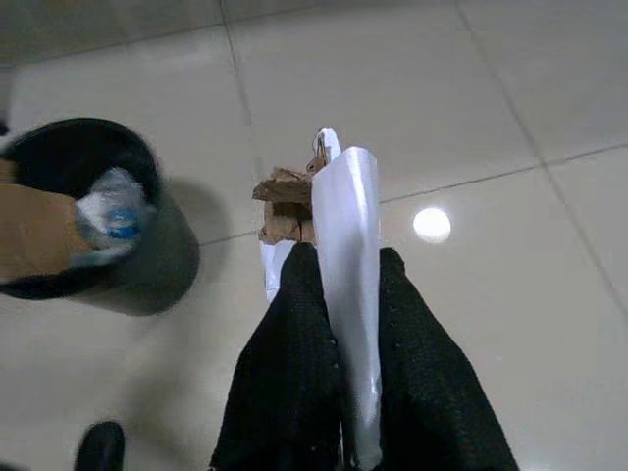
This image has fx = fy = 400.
Q1. Could you tell me how far apart the surface at (41,223) and the bin at (58,236) really are? Use centimeters. A rough figure will do. (Use 'not visible' if it's out of view.)
A1. 3

Q2. The surface at (132,73) vs the surface at (550,224): is the first one nearer the camera? Reply YES or NO.
A2. NO

Q3. Report the depth value at the surface at (606,252). Use centimeters. A rough figure will do.
A3. 72

